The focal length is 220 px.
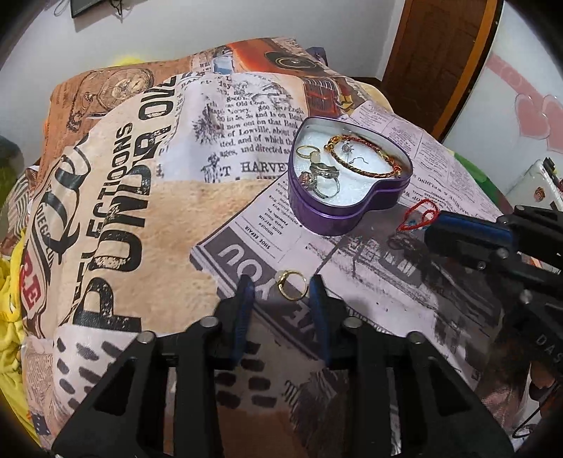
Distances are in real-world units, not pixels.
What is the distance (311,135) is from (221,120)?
0.283 ft

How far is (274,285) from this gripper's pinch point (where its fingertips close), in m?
0.006

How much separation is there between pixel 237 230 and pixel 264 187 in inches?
1.74

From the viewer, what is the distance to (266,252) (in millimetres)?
140

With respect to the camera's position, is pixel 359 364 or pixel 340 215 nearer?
pixel 359 364

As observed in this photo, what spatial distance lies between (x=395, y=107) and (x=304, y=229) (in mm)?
2106

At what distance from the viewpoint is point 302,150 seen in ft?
0.534

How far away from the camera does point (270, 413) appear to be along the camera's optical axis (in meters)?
0.071

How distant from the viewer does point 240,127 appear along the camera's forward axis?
183 millimetres

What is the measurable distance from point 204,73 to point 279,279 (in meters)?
0.259

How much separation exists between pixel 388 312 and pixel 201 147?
18.2 centimetres

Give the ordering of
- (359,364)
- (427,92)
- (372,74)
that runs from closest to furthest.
(359,364)
(427,92)
(372,74)

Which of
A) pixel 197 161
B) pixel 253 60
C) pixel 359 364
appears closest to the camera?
pixel 359 364

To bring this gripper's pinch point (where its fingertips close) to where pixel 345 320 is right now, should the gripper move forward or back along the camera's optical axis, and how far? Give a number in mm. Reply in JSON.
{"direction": "back", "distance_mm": 51}

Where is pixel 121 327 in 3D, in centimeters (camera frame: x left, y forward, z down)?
(8.0, 7.7, 5.0)

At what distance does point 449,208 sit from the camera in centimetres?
15.7

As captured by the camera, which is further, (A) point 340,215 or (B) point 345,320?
(A) point 340,215

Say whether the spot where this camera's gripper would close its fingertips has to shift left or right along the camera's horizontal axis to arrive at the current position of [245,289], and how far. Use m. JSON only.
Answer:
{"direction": "left", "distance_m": 0.018}

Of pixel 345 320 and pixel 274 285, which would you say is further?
pixel 274 285

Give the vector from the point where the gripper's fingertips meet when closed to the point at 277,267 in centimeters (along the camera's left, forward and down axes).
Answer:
(0.3, 0.3, -1.0)

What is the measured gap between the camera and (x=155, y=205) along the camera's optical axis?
0.132 m

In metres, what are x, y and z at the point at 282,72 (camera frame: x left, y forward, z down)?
(0.001, 0.416, -0.364)

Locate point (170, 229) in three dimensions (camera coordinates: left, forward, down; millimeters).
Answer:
(73, 128, 1)

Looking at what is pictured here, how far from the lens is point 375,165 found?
0.158 m

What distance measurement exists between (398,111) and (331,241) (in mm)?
2078

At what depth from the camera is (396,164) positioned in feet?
0.521

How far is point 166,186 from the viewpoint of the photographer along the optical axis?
14.2cm
